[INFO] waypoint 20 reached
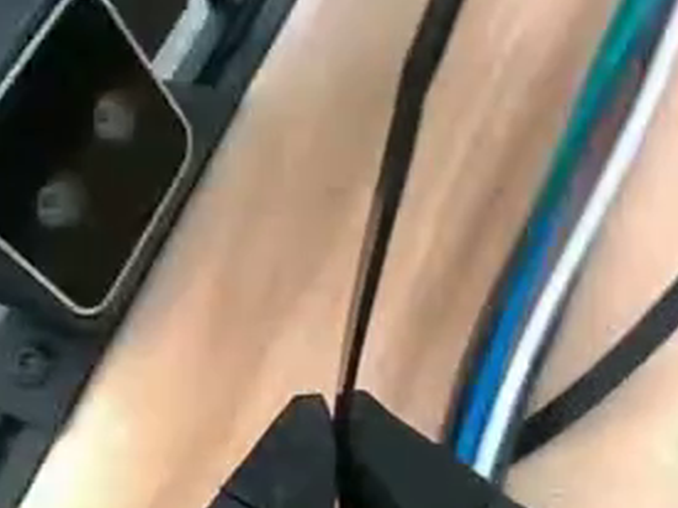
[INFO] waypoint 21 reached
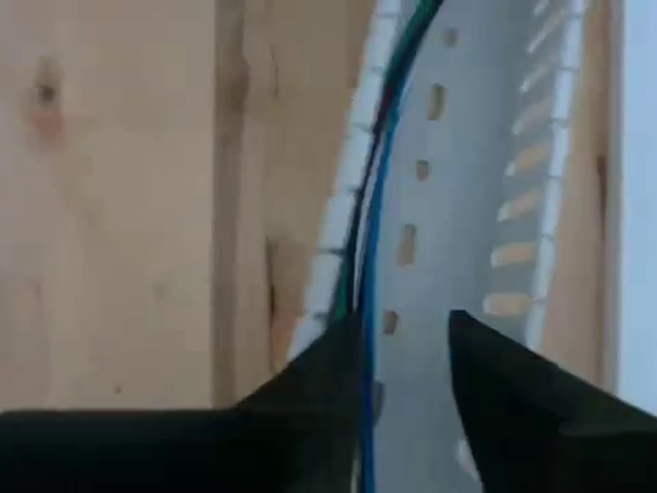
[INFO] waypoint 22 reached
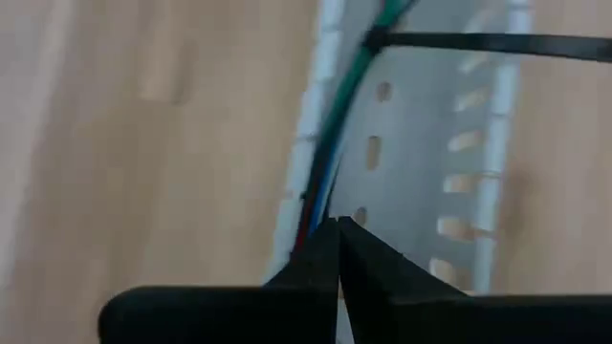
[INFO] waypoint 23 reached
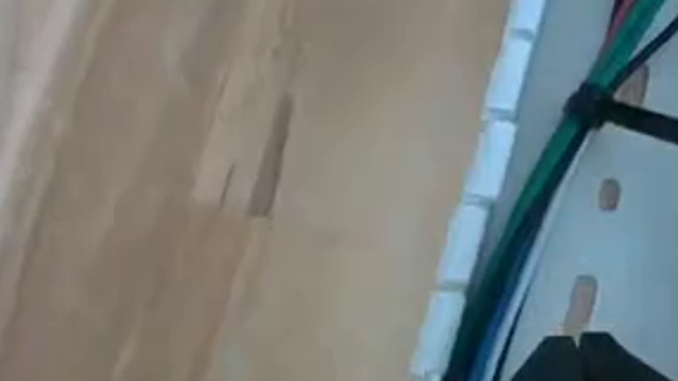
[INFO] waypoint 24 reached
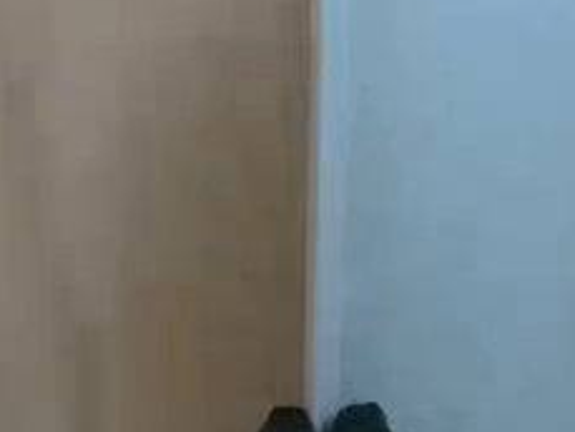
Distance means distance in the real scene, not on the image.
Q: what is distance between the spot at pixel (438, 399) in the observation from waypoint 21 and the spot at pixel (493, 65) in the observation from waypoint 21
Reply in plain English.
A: It's about 11.6 cm.
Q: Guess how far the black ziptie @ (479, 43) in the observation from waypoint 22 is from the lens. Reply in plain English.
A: It's roughly 12.2 cm from the lens.
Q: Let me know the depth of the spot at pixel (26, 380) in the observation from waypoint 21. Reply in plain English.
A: The depth is 13.4 cm.
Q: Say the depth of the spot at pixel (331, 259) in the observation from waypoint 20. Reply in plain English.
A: About 14.5 cm.
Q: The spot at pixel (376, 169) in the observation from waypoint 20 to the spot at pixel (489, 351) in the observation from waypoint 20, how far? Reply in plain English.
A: 4.3 cm
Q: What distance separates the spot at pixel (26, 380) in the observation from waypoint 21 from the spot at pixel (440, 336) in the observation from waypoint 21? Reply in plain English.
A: Just about 12.4 cm.
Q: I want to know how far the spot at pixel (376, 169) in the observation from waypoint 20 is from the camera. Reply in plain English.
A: It's roughly 15.3 cm from the lens.
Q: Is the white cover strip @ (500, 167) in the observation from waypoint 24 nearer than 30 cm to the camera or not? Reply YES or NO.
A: YES
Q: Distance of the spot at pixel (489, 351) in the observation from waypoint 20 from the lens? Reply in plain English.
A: Maybe 12.9 cm.
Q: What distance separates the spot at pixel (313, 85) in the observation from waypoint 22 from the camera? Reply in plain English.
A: 12.3 cm, roughly.
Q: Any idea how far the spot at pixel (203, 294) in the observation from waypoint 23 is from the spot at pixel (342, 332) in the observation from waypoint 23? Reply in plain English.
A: Close to 3.1 cm.
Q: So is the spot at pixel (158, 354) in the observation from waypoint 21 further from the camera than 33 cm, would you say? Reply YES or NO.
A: NO
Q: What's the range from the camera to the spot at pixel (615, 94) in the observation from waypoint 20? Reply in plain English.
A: Close to 14.9 cm.
